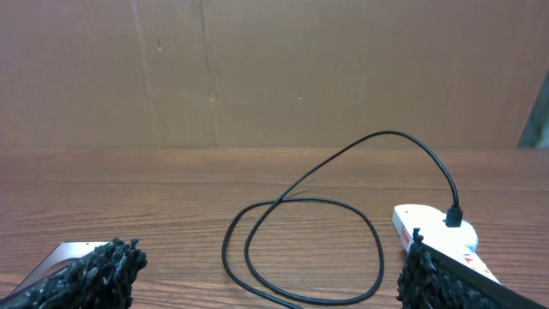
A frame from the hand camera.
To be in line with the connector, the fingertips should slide 18.8 cm right.
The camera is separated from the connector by 28.4 cm.
